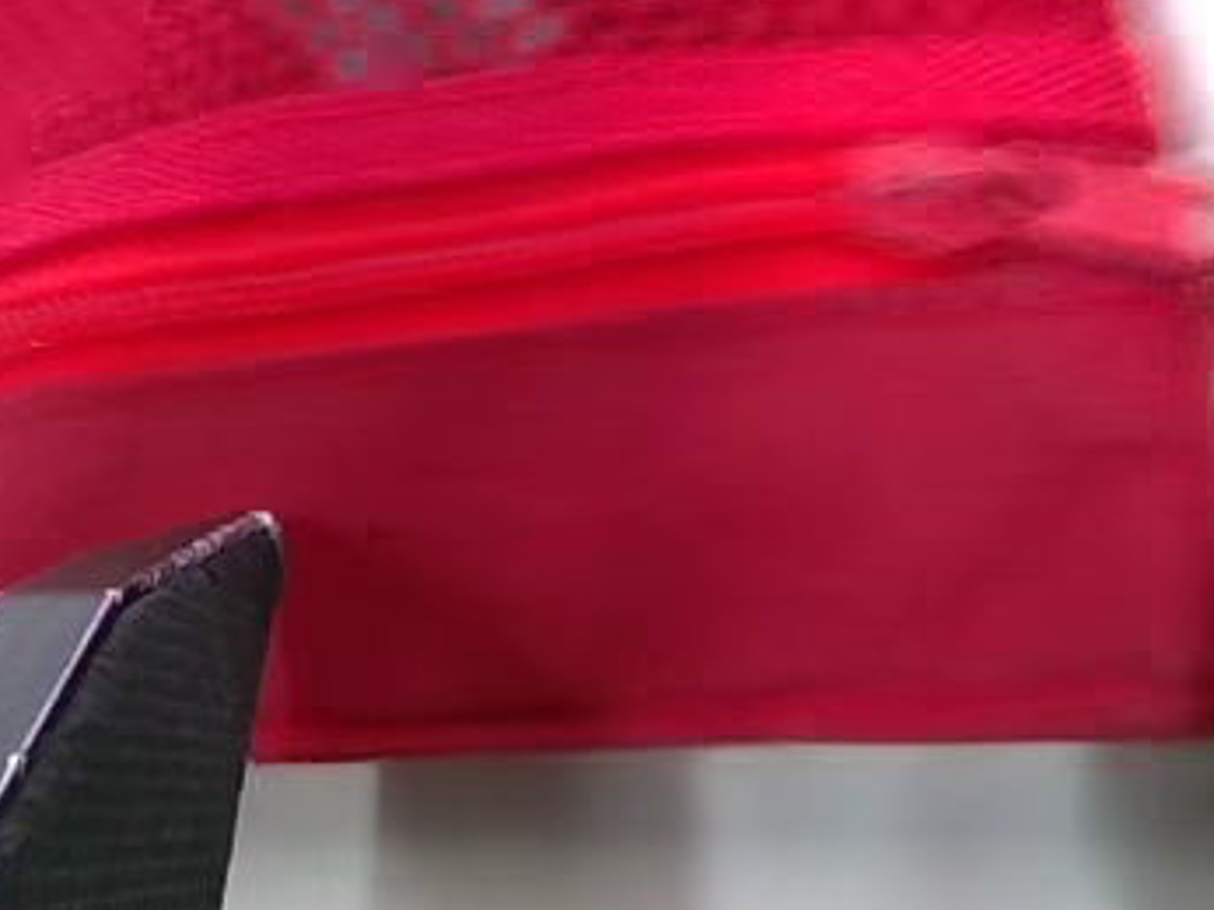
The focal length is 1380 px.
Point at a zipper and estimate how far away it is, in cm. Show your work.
Pixel: (603, 239)
Opposite edges: (313, 200), (333, 350)
Size in pixels = √((333 - 313)² + (350 - 200)²) = 151 px
Physical size ≈ 1.1 cm
Distance = focal length × physical size / size in pixels = 1380 × 1.1 / 151 = 10.1 cm
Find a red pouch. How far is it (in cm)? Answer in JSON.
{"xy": [526, 117], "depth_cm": 10.2}
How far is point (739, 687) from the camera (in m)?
0.093
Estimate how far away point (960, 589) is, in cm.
9.0
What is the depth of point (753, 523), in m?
0.094
